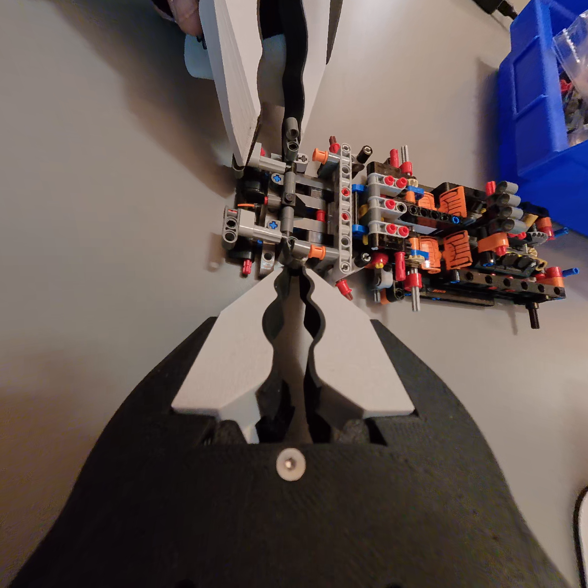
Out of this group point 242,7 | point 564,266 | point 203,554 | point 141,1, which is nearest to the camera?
point 203,554

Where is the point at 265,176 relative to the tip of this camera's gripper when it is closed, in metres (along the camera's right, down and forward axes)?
(-0.018, -0.058, 0.001)

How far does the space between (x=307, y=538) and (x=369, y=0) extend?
1.352 ft

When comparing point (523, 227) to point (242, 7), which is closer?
point (242, 7)

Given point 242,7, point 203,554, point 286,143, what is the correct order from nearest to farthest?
point 203,554
point 242,7
point 286,143

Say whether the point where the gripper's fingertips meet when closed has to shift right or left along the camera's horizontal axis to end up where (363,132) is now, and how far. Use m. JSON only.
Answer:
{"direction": "right", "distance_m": 0.057}

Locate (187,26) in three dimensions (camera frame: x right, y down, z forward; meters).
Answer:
(-0.058, -0.146, 0.135)

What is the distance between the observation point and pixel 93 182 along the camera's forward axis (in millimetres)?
140

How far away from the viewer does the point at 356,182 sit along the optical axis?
19.2cm

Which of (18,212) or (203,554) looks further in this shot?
(18,212)

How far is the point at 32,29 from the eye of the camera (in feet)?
0.500

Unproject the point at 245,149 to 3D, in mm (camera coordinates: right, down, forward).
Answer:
(-27, -80, 136)

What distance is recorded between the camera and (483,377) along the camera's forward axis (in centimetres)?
17.7

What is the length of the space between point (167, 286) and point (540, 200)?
12.19 inches

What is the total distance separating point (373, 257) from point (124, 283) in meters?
0.143

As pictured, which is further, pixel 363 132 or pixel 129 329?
pixel 363 132

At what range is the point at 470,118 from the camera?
25.0cm

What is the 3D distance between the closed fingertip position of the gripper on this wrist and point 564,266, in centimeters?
26.4

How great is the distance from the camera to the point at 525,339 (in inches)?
7.72

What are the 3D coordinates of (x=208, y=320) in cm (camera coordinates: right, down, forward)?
(-3.2, 1.0, 9.3)

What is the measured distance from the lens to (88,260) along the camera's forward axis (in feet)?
0.426

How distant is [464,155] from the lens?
0.233m

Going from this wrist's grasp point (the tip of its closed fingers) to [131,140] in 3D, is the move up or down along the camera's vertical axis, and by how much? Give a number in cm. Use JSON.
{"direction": "up", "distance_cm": 8.0}

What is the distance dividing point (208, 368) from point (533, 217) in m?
0.245

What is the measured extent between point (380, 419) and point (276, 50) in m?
0.204

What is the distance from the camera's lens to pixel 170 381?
0.070m

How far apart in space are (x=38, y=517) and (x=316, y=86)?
0.253 m
